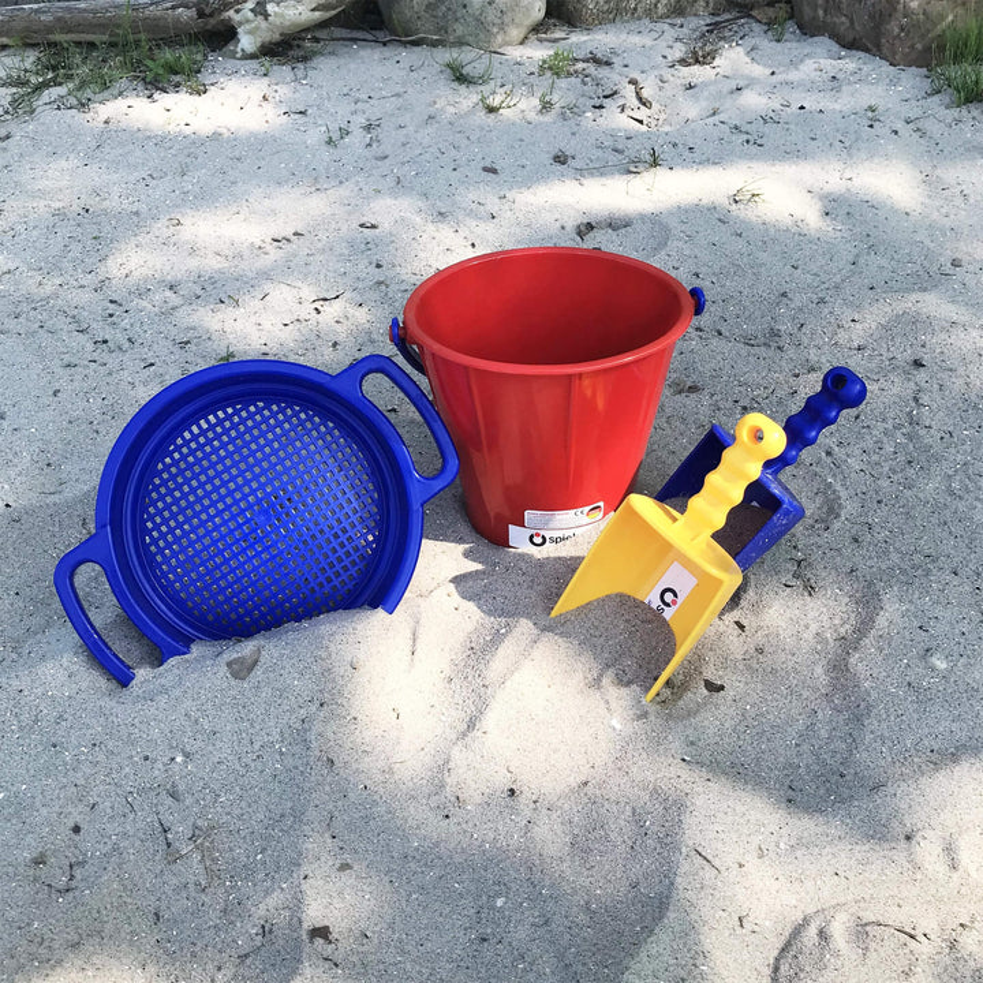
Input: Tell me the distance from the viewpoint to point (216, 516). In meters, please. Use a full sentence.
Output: From where the picture was taken, point (216, 516) is about 0.983m away.
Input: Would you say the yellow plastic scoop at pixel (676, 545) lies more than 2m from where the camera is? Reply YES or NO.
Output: NO
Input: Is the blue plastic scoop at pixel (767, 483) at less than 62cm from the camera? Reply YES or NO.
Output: NO
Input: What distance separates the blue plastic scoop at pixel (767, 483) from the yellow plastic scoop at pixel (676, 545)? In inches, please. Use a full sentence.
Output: Going straight from the blue plastic scoop at pixel (767, 483) to the yellow plastic scoop at pixel (676, 545) covers 3.6in.
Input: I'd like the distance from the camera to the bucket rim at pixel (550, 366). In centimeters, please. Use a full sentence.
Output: From the lens, the bucket rim at pixel (550, 366) is about 92.6cm away.
